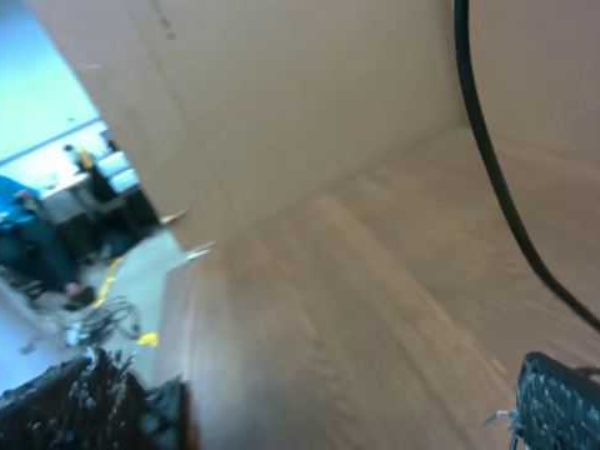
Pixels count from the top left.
**What distance separates point <526, 175> from the camera?
A. 113 centimeters B. 70 centimeters**
B

**Given point <403, 251> and point <108, 181>, return the one closer to the camera.
A. point <403, 251> B. point <108, 181>**
A

**What's the distance between point <390, 250> and point <319, 380>?
A. 18 centimeters B. 26 centimeters**
B

**Estimate how far from the lens point <163, 106> is.
A. 40 centimeters B. 81 centimeters**
B

